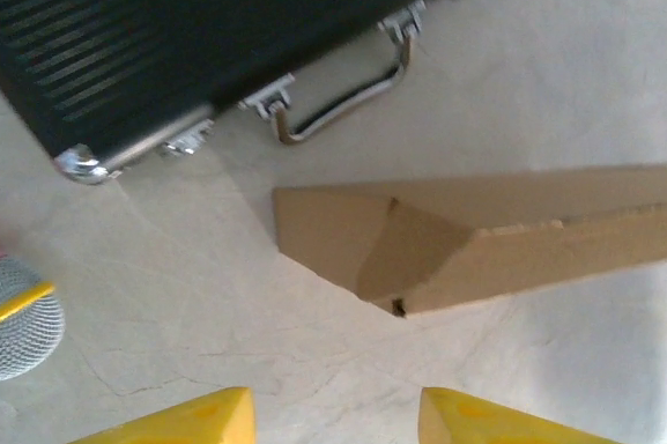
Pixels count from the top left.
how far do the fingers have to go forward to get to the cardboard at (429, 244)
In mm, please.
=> About 52 millimetres
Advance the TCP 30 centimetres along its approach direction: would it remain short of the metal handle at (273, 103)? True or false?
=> False
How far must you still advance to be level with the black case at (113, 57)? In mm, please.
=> About 123 millimetres
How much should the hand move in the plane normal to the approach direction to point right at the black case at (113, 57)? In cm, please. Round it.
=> 9 centimetres left, then 6 centimetres up
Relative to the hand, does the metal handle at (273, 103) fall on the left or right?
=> Left
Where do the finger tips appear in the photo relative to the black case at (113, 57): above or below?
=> Below
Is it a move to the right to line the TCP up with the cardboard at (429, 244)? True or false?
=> True
